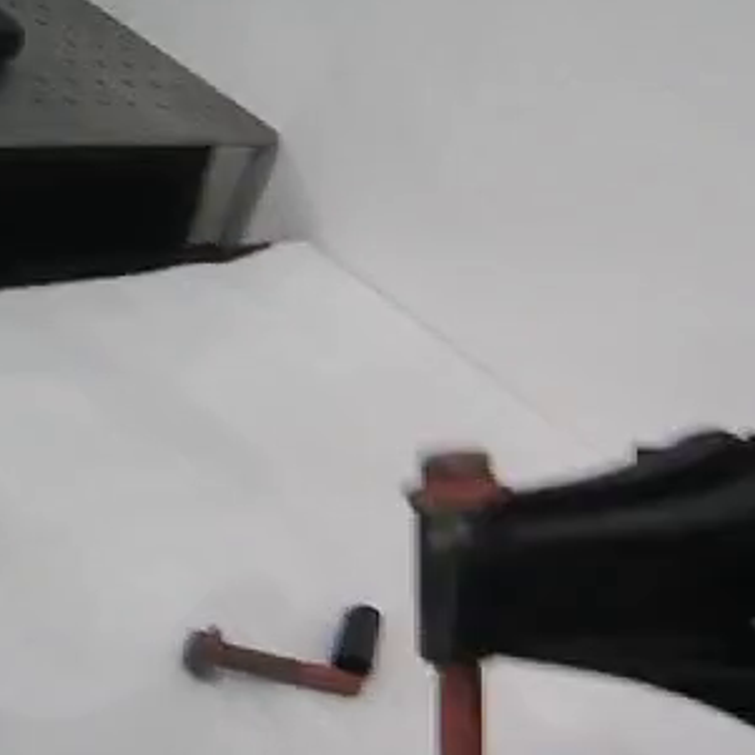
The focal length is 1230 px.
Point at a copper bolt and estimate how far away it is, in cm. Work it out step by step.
Position in the image: (204, 655)
Endpoints: (183, 650), (343, 669)
Size in the image = √((343 - 183)² + (669 - 650)²) = 161 px
Real size ≈ 6.6 cm
Depth = focal length × real size / size in the image = 1230 × 6.6 / 161 = 50.4 cm
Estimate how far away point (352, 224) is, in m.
0.858
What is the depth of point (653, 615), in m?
0.257
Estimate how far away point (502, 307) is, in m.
0.827
